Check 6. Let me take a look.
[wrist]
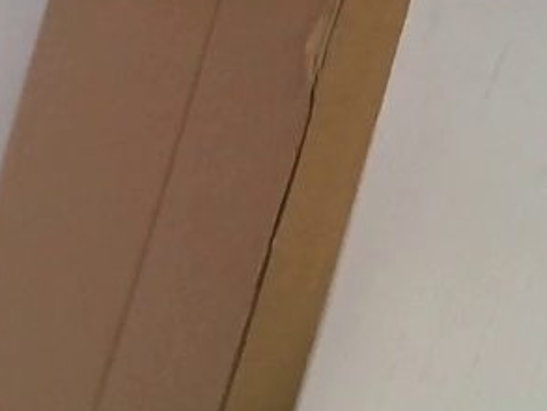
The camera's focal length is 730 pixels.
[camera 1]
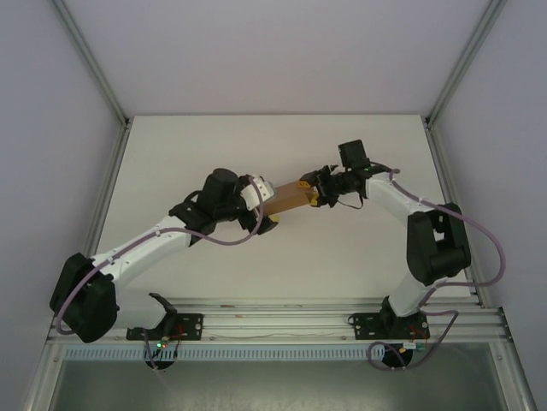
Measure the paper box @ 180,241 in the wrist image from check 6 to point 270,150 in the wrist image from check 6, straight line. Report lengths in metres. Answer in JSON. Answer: {"result_m": 0.025}
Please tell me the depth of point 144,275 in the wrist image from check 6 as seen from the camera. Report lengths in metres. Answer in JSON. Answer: {"result_m": 0.133}
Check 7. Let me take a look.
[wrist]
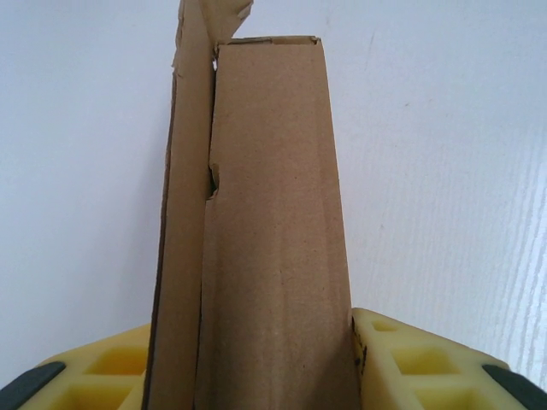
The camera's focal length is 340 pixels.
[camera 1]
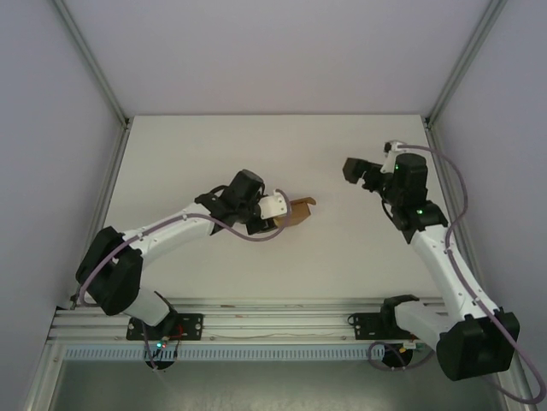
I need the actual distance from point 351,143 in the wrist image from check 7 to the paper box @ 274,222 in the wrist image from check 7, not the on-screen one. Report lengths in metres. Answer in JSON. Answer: {"result_m": 0.133}
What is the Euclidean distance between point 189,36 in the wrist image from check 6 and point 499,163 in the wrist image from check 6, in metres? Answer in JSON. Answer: {"result_m": 0.186}
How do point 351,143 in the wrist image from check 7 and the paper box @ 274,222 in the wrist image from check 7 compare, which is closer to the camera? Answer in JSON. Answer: {"result": "paper box @ 274,222 in the wrist image from check 7"}
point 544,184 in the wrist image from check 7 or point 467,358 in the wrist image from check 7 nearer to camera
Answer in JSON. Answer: {"result": "point 467,358 in the wrist image from check 7"}
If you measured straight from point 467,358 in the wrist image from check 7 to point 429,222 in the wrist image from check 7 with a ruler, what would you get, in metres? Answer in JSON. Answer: {"result_m": 0.138}
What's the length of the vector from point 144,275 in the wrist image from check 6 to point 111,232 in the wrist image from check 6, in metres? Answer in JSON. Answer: {"result_m": 0.018}
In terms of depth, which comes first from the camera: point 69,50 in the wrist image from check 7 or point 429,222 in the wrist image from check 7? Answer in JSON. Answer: {"result": "point 429,222 in the wrist image from check 7"}
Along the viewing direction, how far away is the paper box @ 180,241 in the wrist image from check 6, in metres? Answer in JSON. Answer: {"result_m": 0.127}
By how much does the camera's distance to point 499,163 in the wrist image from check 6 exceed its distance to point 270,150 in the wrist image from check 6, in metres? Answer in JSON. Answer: {"result_m": 0.178}
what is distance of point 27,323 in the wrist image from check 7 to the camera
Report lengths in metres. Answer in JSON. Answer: {"result_m": 0.240}
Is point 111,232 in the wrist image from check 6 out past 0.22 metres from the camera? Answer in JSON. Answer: {"result": false}
